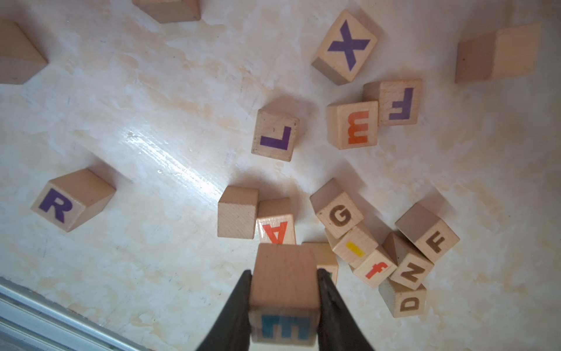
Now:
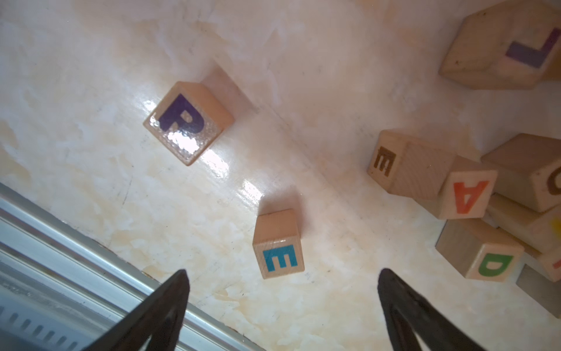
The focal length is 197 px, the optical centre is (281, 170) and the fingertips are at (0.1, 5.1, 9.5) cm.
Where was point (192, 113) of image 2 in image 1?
[62, 199]
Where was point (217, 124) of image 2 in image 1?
[83, 203]
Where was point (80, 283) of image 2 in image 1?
[19, 323]
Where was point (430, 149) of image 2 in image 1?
[234, 205]
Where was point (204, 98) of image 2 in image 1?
[78, 183]
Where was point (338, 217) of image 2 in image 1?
[214, 251]
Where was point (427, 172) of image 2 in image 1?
[238, 220]
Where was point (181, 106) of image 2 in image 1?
[53, 196]
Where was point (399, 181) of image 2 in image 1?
[221, 228]
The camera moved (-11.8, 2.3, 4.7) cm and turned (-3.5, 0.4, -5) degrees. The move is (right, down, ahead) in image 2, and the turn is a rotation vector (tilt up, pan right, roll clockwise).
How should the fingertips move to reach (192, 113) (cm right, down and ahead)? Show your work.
Match in image 1: (62, 199)
Lens distortion: small
With the camera's turn undone = (62, 199) rotated by (3.5, -0.4, 5) degrees = (59, 168)
Parallax in x = 59 - 192 = -133 px
Pixels from centre = 59 - 281 = -222 px
Depth = (focal length * move right - pixels from centre * move ahead) / parallax = (197 * (-11.8) - (-222) * 4.7) / (-133) = (-2324.6 - (-1043.4)) / (-133) = -1281.2 / (-133) = 9.6 cm
Right of the camera ~ -4.3 cm
Down from the camera ~ -2.6 cm
From the fingertips = (right, down, depth) - fingertips = (-4.3, -2.6, 9.6) - (0.1, 5.1, 9.5) = (-4.4, -7.7, 0.1) cm
Between the fingers? no
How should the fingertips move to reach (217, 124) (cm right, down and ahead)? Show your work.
Match in image 1: (83, 203)
Lens distortion: small
With the camera's turn undone = (83, 203) rotated by (3.5, -0.4, 5) degrees = (80, 174)
Parallax in x = 80 - 217 = -137 px
Pixels from centre = 80 - 281 = -201 px
Depth = (focal length * move right - pixels from centre * move ahead) / parallax = (197 * (-11.8) - (-201) * 4.7) / (-137) = (-2324.6 - (-944.7)) / (-137) = -1379.9 / (-137) = 10.1 cm
Right of the camera ~ -3.3 cm
Down from the camera ~ -2.2 cm
From the fingertips = (right, down, depth) - fingertips = (-3.3, -2.2, 10.1) - (0.1, 5.1, 9.5) = (-3.4, -7.3, 0.6) cm
Between the fingers? no
